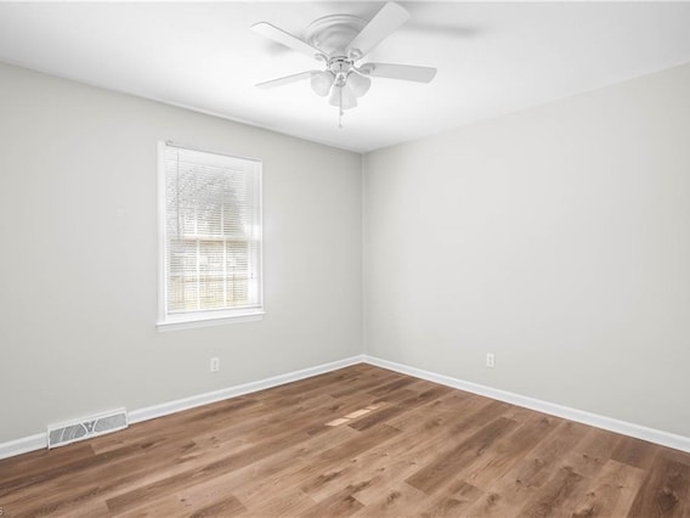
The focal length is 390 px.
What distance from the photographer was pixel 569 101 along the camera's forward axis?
308 cm

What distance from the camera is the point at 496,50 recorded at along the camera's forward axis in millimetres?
2393

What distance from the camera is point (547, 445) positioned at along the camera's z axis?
8.68 ft

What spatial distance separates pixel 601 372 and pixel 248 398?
9.54 ft

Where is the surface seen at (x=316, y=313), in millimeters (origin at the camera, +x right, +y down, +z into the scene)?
(-317, 599, 4270)

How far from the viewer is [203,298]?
343 centimetres

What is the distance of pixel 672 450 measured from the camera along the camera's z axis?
2.57 metres

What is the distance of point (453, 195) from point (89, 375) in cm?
346

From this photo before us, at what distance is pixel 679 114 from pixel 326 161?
3.02 meters

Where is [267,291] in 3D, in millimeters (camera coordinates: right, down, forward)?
(-774, 323, 3854)

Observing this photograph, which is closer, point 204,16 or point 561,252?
point 204,16

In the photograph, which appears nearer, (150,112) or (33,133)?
(33,133)

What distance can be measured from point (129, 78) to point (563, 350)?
153 inches

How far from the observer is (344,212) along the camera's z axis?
4543mm

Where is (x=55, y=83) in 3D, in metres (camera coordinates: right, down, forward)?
(-2.02, -1.23, 2.67)

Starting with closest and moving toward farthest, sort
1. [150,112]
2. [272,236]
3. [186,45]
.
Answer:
[186,45]
[150,112]
[272,236]

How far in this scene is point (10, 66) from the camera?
8.20ft

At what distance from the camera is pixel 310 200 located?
421 cm

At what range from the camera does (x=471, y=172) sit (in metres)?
3.70

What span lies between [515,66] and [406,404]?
2.74 m

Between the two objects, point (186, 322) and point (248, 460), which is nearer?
point (248, 460)

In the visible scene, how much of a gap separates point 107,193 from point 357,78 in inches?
79.9

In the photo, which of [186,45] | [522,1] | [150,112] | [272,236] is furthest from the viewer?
[272,236]
